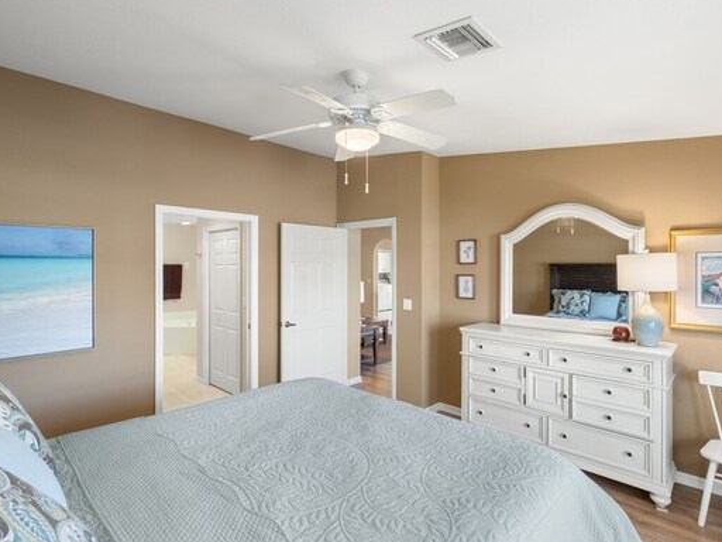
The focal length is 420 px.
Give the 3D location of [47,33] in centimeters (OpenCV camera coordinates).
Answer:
(-151, -115, 214)

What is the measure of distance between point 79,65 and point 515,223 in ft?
10.9

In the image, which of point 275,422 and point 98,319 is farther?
point 98,319

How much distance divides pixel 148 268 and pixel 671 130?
392cm

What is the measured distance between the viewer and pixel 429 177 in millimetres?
4062

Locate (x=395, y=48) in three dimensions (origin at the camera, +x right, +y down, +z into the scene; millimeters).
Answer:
(175, -1080, 2012)

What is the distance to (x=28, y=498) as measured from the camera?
3.05 feet

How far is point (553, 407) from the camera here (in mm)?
2981

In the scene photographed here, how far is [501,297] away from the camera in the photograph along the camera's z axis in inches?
147

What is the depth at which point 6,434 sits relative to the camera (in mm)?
1227

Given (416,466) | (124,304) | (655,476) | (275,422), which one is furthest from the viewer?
(124,304)

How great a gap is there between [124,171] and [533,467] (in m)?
3.16

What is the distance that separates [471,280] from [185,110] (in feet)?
9.18

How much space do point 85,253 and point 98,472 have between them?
1805mm

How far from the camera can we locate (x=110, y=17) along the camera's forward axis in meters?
1.94

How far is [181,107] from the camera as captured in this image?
312 centimetres

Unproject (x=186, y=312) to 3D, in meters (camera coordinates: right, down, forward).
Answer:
(-3.13, 0.75, 7.85)

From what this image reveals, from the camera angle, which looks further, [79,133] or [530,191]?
[530,191]

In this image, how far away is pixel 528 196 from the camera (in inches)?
142

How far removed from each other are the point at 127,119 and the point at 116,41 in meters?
1.03

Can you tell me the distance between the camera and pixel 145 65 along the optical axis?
2428mm

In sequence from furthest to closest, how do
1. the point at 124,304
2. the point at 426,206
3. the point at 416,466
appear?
the point at 426,206, the point at 124,304, the point at 416,466

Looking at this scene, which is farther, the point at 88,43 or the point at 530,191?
the point at 530,191
